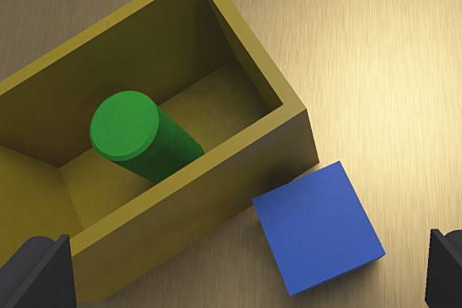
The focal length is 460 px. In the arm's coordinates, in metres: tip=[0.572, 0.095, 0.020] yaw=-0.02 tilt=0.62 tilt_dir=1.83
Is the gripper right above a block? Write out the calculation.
Block: pixel (317, 228)
Going straight down, the gripper lands at: (286, 273)
Offset right in the picture ≈ 0.017 m
Offset up in the picture ≈ 0.014 m
Picture right, in the arm's axes = (cos(yaw), sin(yaw)) = (cos(-0.02), sin(-0.02)) = (1.000, -0.020)
Picture up, in the arm's axes = (-sin(yaw), cos(yaw)) = (0.020, 1.000)
Move = offset right * picture right + offset up * picture up = 0.017 * (1.000, -0.020) + 0.014 * (0.020, 1.000) = (0.017, 0.014) m
Target = tip + move = (0.572, 0.095) + (0.017, 0.014) = (0.589, 0.109) m
Length of the move = sqrt(0.017^2 + 0.014^2) = 0.022 m
Lined up (within 0.02 m)? 0.022 >= 0.02, so no
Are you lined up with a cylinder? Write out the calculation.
Cylinder: pixel (141, 137)
Going straight down, the gripper lands at: (286, 273)
Offset right in the picture ≈ -0.042 m
Offset up in the picture ≈ 0.045 m
Picture right, in the arm's axes = (cos(yaw), sin(yaw)) = (cos(-0.02), sin(-0.02)) = (1.000, -0.020)
Picture up, in the arm's axes = (-sin(yaw), cos(yaw)) = (0.020, 1.000)
Move = offset right * picture right + offset up * picture up = -0.042 * (1.000, -0.020) + 0.045 * (0.020, 1.000) = (-0.041, 0.046) m
Target = tip + move = (0.572, 0.095) + (-0.041, 0.046) = (0.531, 0.141) m
Length of the move = sqrt((-0.041)^2 + 0.046^2) = 0.062 m
Lined up (within 0.02 m)? 0.062 >= 0.02, so no
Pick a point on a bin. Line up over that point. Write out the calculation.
Bin: pixel (55, 166)
Going straight down, the gripper lands at: (286, 273)
Offset right in the picture ≈ -0.115 m
Offset up in the picture ≈ 0.053 m
Picture right, in the arm's axes = (cos(yaw), sin(yaw)) = (cos(-0.02), sin(-0.02)) = (1.000, -0.020)
Picture up, in the arm's axes = (-sin(yaw), cos(yaw)) = (0.020, 1.000)
Move = offset right * picture right + offset up * picture up = -0.115 * (1.000, -0.020) + 0.053 * (0.020, 1.000) = (-0.114, 0.055) m
Target = tip + move = (0.572, 0.095) + (-0.114, 0.055) = (0.458, 0.150) m
Length of the move = sqrt((-0.114)^2 + 0.055^2) = 0.127 m
Lined up before moving (within 0.02 m)? 0.127 >= 0.02, so no
